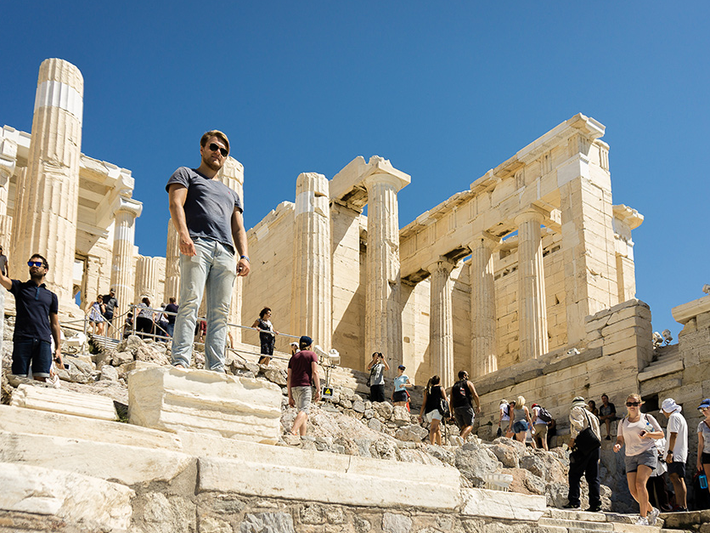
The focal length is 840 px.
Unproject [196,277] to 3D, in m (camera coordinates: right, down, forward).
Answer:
(-1.10, 0.08, 5.94)

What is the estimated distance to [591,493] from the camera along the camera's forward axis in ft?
31.8

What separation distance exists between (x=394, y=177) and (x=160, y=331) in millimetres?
10940

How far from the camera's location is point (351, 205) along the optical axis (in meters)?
27.9

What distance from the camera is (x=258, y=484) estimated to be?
469 centimetres

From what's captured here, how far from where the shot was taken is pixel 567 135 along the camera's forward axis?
22.9m

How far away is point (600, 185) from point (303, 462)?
19.2m

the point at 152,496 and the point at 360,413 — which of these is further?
the point at 360,413

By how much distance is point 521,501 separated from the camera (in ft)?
19.7

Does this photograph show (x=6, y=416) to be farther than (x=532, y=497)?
No

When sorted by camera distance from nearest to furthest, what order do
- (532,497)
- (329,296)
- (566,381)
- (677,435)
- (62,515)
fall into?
1. (62,515)
2. (532,497)
3. (677,435)
4. (566,381)
5. (329,296)

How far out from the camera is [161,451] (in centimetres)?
446

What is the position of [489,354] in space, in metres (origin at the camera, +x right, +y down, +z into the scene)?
(3.86, 2.53, 23.99)

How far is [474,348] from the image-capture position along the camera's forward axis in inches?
958

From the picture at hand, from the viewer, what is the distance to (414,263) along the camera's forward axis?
1115 inches

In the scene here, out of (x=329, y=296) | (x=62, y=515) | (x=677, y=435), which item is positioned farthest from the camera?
(x=329, y=296)

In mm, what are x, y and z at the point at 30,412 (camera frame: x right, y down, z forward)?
(-1665, 752, 4438)

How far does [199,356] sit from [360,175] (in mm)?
12798

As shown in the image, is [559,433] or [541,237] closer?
[559,433]

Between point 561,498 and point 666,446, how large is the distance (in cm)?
165

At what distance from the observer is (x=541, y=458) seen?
12.3 m

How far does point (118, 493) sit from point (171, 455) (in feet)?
1.26

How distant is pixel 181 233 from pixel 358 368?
2137 cm
